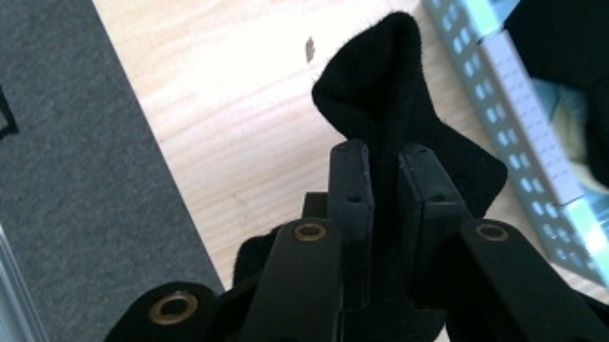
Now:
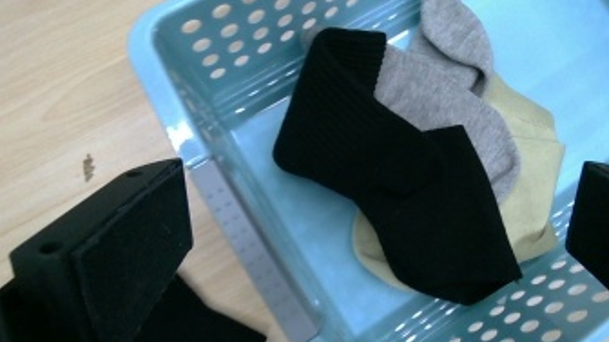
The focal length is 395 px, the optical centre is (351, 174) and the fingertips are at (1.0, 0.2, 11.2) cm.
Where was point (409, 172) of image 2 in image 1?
out of view
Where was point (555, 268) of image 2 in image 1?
out of view
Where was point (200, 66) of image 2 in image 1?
out of view
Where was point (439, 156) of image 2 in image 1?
out of view
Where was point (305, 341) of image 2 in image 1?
[572, 199]
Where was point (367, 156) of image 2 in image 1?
[608, 53]
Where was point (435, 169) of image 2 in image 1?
out of view
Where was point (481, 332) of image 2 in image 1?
out of view
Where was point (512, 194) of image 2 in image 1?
out of view
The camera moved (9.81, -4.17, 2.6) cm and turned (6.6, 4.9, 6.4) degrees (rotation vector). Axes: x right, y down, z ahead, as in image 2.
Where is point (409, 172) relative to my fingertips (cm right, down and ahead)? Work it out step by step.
Match in image 1: out of view, so can't triangulate
Estimated depth ~ 19.1 cm
Right of the camera = (x - centre x) * depth / focal length = (409 - 351) * 19.1 / 395 = 2.8 cm
Down from the camera = (y - centre y) * depth / focal length = (172 - 174) * 19.1 / 395 = -0.1 cm
Offset = (right, down, depth) - fingertips = (2.8, -0.1, 19.1) - (1.0, 0.2, 11.2) = (1.8, -0.3, 7.9) cm
Would the fingertips close on that exact spot? no
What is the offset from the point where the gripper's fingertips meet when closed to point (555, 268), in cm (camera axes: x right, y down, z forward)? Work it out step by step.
Match in image 1: out of view, so can't triangulate
Estimated depth ~ 22.0 cm
Right of the camera = (x - centre x) * depth / focal length = (555 - 351) * 22.0 / 395 = 11.4 cm
Down from the camera = (y - centre y) * depth / focal length = (268 - 174) * 22.0 / 395 = 5.2 cm
Offset = (right, down, depth) - fingertips = (11.4, 5.2, 22.0) - (1.0, 0.2, 11.2) = (10.4, 5.0, 10.8) cm
Would the fingertips close on that exact spot? no
